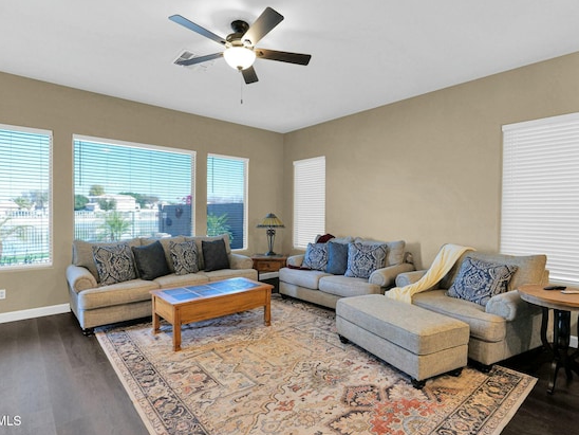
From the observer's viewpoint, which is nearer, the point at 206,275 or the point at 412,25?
the point at 412,25

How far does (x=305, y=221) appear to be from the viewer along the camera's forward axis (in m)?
6.34

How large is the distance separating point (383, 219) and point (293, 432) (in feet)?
11.7

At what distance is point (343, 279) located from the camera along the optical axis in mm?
4337

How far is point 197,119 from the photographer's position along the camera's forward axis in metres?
5.50

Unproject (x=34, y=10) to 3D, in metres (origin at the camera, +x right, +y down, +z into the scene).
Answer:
(-2.06, -1.67, 2.59)

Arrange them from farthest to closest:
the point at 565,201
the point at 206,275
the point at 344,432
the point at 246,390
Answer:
1. the point at 206,275
2. the point at 565,201
3. the point at 246,390
4. the point at 344,432

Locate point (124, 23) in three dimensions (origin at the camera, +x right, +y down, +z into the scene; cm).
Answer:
(-142, -166, 278)

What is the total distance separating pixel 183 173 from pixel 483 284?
14.8 feet

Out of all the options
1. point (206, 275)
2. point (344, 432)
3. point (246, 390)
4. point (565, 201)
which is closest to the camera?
point (344, 432)

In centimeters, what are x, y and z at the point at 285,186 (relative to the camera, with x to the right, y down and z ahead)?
(-8, -63, 674)

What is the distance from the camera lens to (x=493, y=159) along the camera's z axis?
388 cm

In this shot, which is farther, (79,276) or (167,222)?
(167,222)

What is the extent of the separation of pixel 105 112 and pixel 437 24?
425cm

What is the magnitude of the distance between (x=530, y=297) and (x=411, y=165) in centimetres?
249

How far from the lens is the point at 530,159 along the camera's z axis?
11.9 ft

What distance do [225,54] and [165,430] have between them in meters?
2.74

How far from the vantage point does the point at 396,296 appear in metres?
3.63

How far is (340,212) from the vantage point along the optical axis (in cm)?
567

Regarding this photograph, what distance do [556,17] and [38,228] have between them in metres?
5.86

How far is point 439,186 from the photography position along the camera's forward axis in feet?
14.4

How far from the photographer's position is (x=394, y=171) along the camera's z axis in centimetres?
490

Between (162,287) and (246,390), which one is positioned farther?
(162,287)
